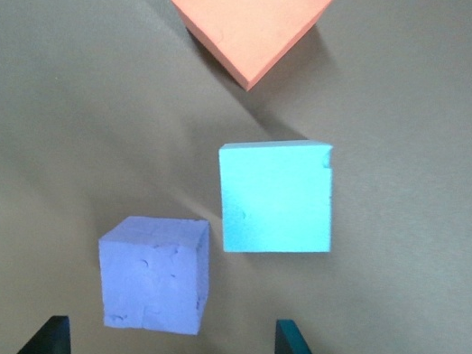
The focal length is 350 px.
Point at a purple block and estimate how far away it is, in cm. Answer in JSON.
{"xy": [154, 274], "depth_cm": 21.3}
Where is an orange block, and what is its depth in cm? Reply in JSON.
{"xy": [251, 25], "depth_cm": 17.3}
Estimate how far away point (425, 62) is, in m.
0.218
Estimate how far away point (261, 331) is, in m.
0.274
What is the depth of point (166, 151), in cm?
25.3
